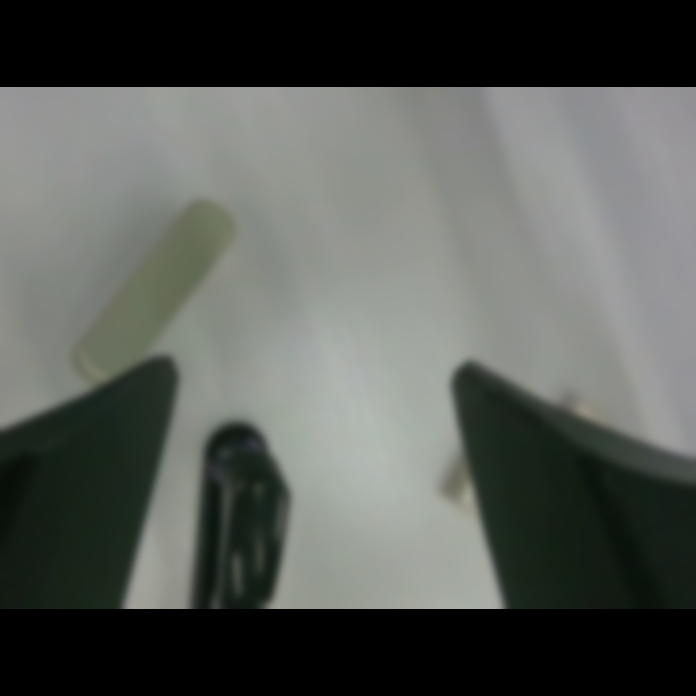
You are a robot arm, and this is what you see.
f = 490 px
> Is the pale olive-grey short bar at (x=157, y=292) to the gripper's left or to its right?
left
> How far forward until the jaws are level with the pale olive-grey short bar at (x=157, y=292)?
72 mm
